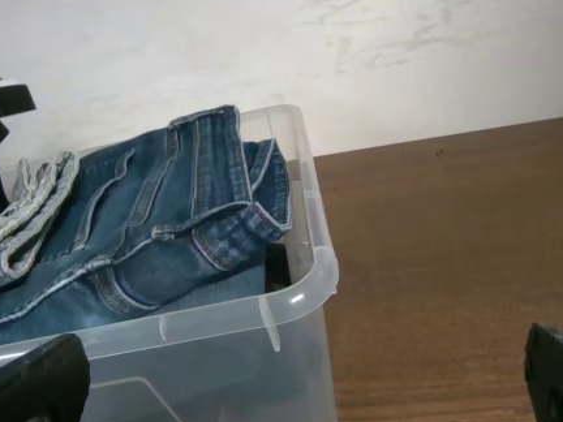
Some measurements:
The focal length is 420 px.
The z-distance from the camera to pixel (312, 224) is 21.2 centimeters.
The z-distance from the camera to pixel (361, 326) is 33.3 centimeters.
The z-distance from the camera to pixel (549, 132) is 54.5 centimeters.
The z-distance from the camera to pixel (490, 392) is 26.3 centimeters.
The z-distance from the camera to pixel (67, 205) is 31.7 centimeters.
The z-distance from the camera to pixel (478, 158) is 52.4 centimeters.
